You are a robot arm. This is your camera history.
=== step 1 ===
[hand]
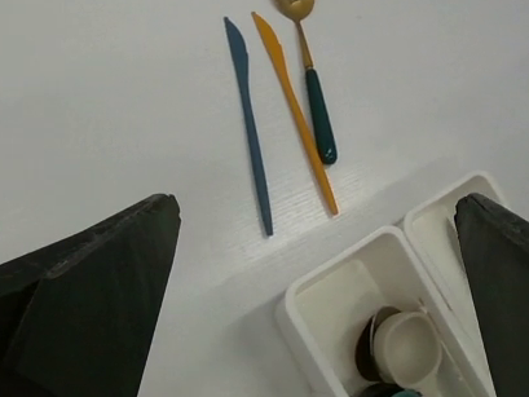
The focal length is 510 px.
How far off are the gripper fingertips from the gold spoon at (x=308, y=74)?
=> From the end effector fingertips to the gold spoon at (x=308, y=74) it is 29.4 centimetres.
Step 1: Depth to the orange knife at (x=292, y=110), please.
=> In camera coordinates, the orange knife at (x=292, y=110) has a depth of 41.7 centimetres.
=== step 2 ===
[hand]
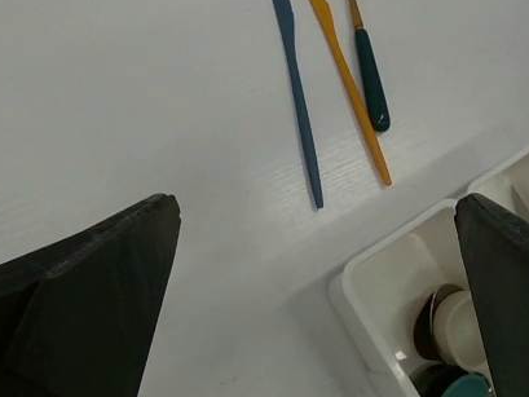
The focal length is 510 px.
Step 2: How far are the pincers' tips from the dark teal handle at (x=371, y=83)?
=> The gap from the gripper tips to the dark teal handle at (x=371, y=83) is around 24.8 centimetres.
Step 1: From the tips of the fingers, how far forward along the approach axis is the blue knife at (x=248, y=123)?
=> The forward offset of the blue knife at (x=248, y=123) from the gripper's fingertips along the approach axis is 18.2 centimetres.
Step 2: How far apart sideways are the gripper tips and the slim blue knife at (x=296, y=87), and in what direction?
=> The left/right displacement of the slim blue knife at (x=296, y=87) relative to the tool tip is 2.3 centimetres to the left.
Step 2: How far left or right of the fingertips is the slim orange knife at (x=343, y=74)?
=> Compared with the fingertips, the slim orange knife at (x=343, y=74) sits off to the side by 1.1 centimetres to the right.
